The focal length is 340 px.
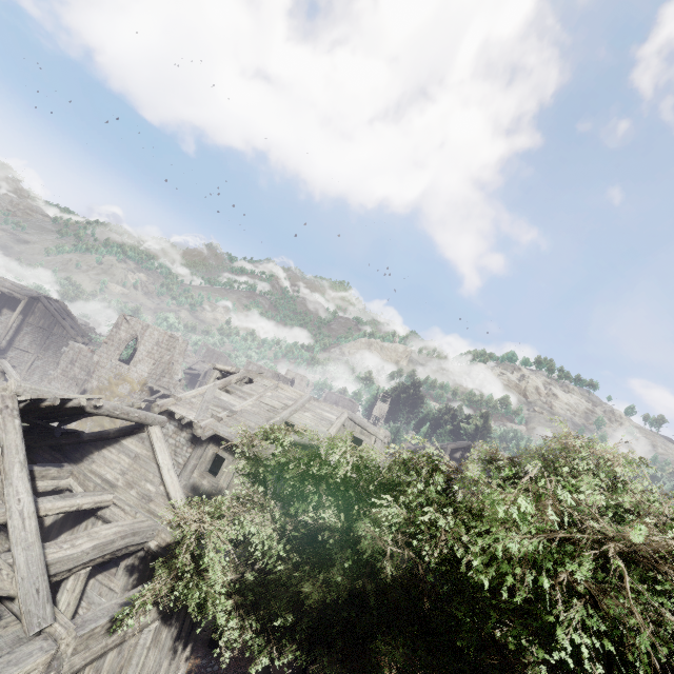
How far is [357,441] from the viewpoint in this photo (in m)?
22.9

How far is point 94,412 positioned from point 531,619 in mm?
11549

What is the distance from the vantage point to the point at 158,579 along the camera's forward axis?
6504 mm

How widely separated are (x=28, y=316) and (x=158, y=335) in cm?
1833

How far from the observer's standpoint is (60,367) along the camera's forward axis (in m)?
33.5

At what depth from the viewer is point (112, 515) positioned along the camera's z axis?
37.1 ft

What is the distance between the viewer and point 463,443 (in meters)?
35.2

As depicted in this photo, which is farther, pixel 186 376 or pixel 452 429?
pixel 452 429

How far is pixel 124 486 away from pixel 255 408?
21.9 feet

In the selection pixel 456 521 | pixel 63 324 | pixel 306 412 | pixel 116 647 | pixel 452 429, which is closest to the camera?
pixel 456 521

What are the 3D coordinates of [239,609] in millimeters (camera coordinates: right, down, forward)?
(-1859, 5194, 6430)

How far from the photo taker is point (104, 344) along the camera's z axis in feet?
105

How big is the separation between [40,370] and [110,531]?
3838cm

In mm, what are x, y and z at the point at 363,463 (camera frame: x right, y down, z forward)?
(588, 2779, 7379)

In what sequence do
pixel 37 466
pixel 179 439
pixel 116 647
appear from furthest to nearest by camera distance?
pixel 179 439 > pixel 37 466 > pixel 116 647

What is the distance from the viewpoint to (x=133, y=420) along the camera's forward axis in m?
11.4

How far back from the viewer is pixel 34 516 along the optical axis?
7008 mm

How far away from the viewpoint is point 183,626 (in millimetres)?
9398

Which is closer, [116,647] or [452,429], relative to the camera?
[116,647]

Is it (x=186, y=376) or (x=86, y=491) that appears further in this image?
(x=186, y=376)

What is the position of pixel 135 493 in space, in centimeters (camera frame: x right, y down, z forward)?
(-690, 535, 1152)

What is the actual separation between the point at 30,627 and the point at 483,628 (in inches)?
303

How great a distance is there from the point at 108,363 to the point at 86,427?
5740 mm
